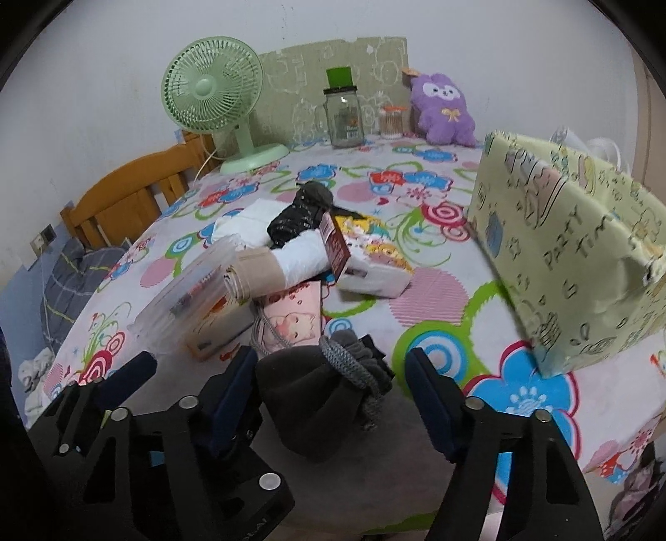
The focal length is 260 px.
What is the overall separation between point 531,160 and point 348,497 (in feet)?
0.644

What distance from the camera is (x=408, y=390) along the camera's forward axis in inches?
4.86

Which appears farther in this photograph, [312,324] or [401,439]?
[312,324]

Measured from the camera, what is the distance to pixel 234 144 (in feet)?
1.999

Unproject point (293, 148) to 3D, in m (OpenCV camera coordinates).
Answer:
(-0.095, -0.345, 0.578)

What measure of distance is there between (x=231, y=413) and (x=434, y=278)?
160 mm

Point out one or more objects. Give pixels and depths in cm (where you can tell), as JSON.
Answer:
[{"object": "brown carton", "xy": [362, 254], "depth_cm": 15.0}, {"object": "flowered sheet", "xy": [375, 479], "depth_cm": 9.3}, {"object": "dark grey drawstring pouch", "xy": [308, 395], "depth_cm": 9.8}, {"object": "yellow-green wrapped box", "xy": [575, 258]}]

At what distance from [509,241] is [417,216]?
12.0cm

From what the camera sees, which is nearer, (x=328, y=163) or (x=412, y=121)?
(x=328, y=163)

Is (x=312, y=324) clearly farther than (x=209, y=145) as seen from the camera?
No

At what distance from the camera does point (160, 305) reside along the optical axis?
0.452 feet

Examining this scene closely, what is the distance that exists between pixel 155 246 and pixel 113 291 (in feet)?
0.307

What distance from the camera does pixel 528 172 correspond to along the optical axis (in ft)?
0.333

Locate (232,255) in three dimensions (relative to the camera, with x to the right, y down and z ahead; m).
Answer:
(-0.068, -0.021, 0.169)

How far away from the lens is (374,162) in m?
0.392

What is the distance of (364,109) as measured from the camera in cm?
54.2

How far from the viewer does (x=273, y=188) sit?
36.9 centimetres

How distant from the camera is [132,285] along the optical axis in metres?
0.248
